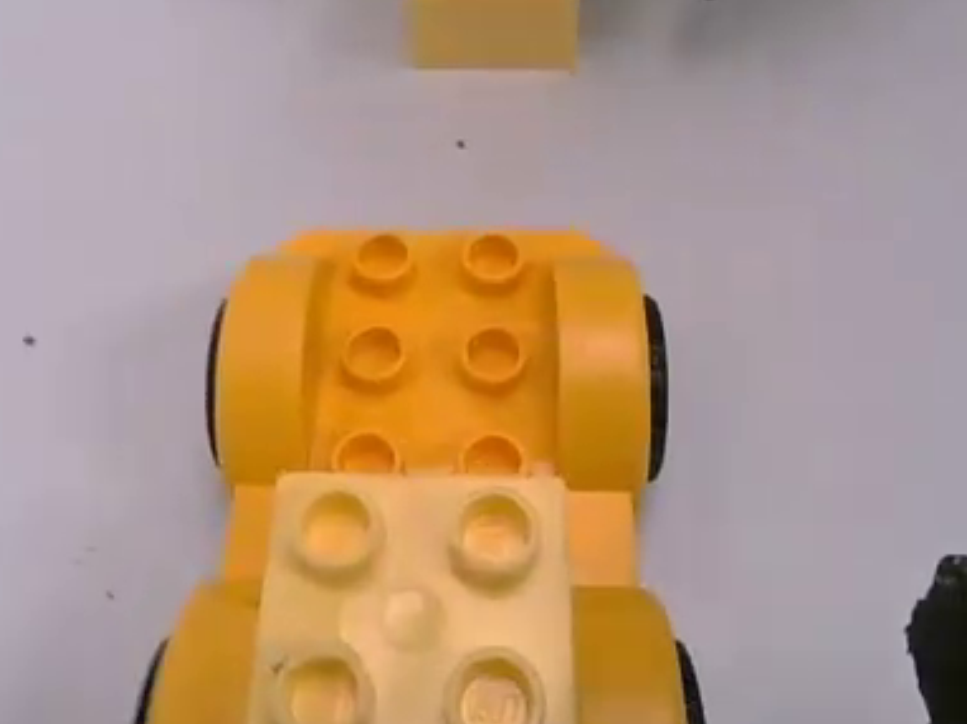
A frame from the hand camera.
### Where does the matching block at pixel x=408, y=649 lie vertically with respect to the gripper's line of approach, according to the wrist camera? Tell me briefly.
0.005 m down in the tool frame.

### Let me know the depth of the matching block at pixel x=408, y=649. Answer in a sentence.
The camera is 0.097 m from the matching block at pixel x=408, y=649.

